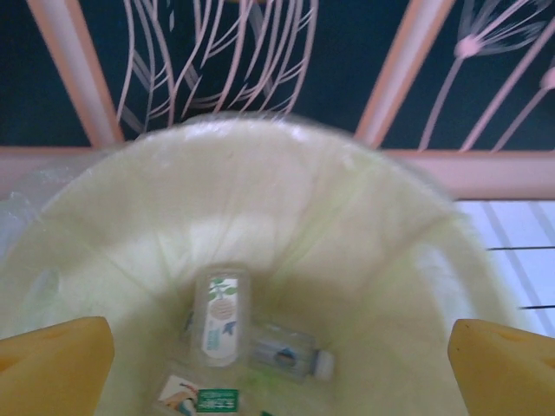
Query: How far should I advance the hand so its fingertips are level with the green-and-white-labelled bottle seen at (x=221, y=316) (m)?
Result: Around 0.179m
Query: Side offset from my fingertips to the green-and-white-labelled bottle seen at (x=221, y=316) (m)?
Result: Left by 0.054m
